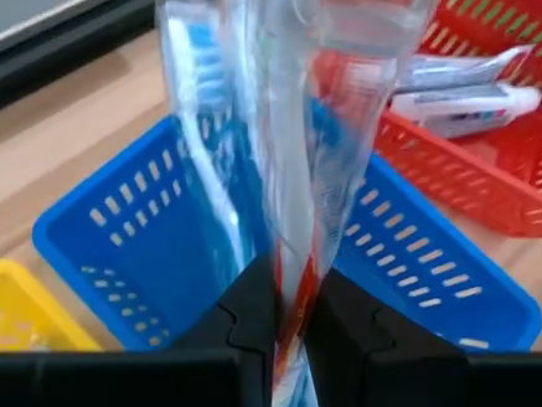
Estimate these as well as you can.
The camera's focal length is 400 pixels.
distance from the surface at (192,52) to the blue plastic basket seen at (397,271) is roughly 0.13m
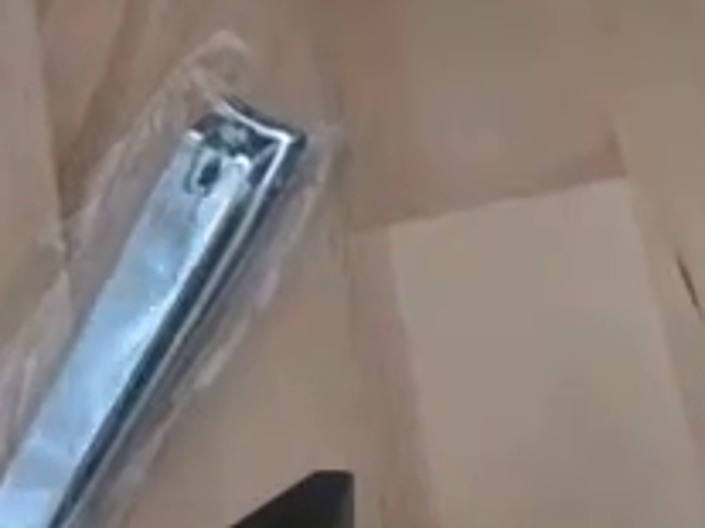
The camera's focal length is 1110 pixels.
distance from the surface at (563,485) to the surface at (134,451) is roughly 0.07m
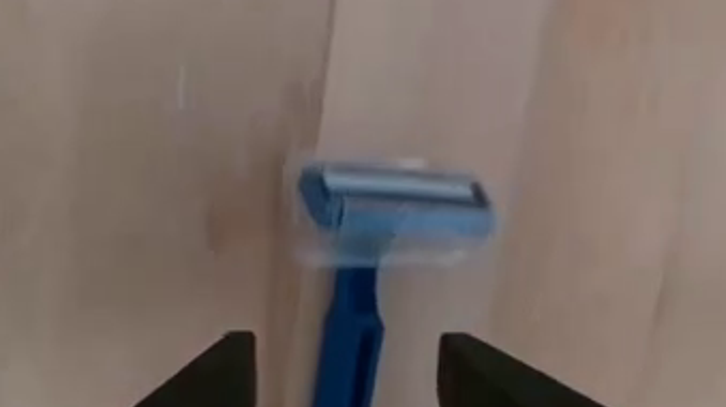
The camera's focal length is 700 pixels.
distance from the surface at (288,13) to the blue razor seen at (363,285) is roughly 0.06m
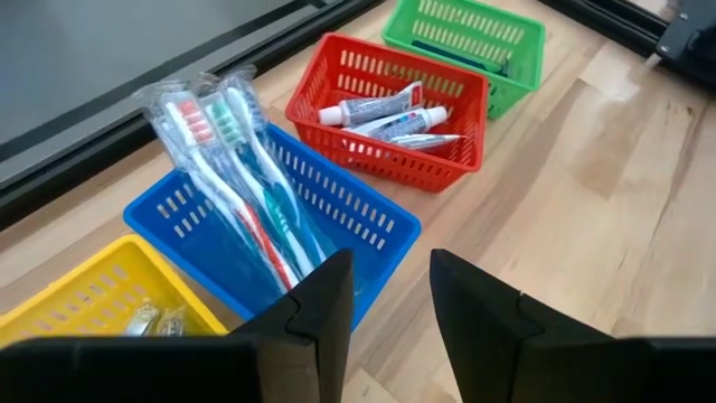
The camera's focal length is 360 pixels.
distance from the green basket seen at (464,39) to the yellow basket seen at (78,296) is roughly 0.42m
